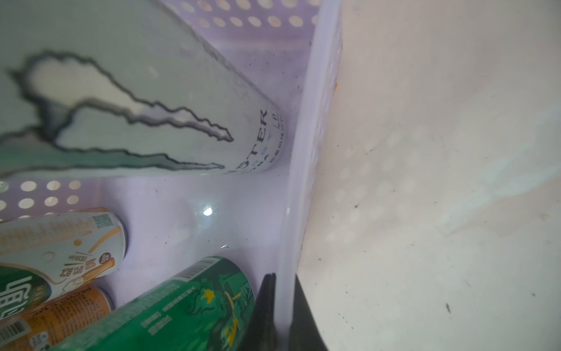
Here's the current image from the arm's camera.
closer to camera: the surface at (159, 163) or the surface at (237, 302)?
the surface at (159, 163)
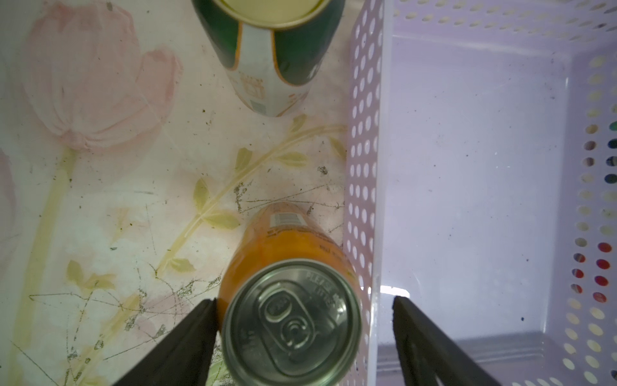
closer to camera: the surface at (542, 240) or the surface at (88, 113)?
the surface at (88, 113)
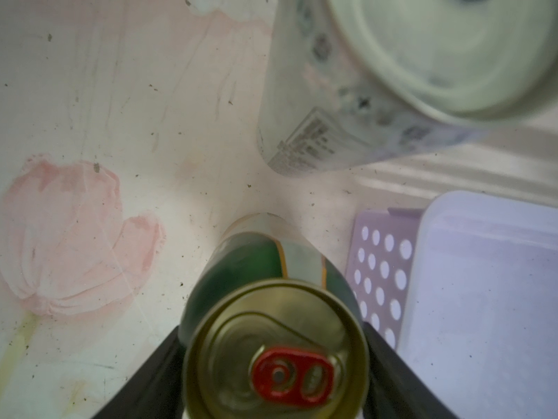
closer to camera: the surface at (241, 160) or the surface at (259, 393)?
the surface at (259, 393)
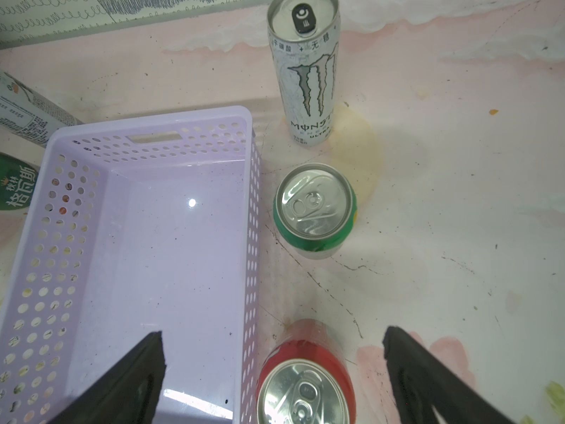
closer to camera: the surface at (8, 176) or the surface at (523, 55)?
the surface at (8, 176)
